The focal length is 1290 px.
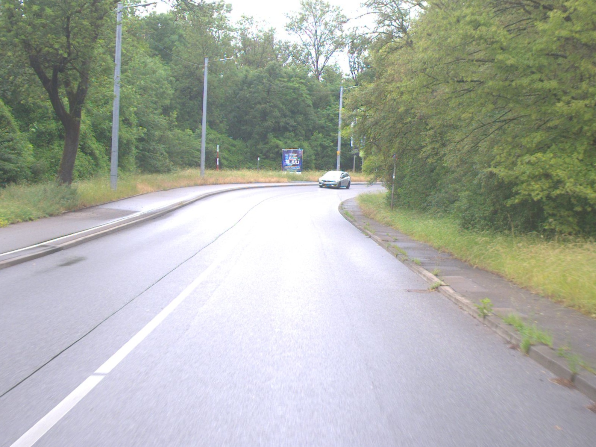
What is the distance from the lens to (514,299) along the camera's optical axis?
1817cm

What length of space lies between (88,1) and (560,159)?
82.8 ft

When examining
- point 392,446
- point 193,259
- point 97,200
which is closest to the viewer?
point 392,446

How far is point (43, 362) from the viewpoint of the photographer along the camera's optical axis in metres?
11.4

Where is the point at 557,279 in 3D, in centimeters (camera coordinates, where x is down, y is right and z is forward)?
(82, 383, 1901)

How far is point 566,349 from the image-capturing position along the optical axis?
41.2 feet

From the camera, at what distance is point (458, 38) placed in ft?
85.2

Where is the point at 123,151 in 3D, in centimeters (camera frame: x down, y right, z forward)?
(-338, -822, 6100)

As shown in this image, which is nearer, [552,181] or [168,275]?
[168,275]

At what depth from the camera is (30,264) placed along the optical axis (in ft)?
78.7

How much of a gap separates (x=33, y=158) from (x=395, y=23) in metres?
17.8

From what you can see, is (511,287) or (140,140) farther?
(140,140)

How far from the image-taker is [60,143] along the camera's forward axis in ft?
216

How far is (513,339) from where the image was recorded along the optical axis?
14.1 metres

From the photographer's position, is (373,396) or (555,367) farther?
(555,367)

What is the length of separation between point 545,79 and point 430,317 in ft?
32.1

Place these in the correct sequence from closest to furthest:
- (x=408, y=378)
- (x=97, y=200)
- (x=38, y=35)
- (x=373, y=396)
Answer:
(x=373, y=396), (x=408, y=378), (x=38, y=35), (x=97, y=200)

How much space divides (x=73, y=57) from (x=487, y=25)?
22592mm

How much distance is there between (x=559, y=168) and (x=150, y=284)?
26.9 feet

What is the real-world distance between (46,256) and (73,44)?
19.2m

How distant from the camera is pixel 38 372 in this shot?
35.7ft

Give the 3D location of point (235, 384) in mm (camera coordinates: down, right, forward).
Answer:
(1314, -512, 10614)

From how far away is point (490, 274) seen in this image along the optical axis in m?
23.4
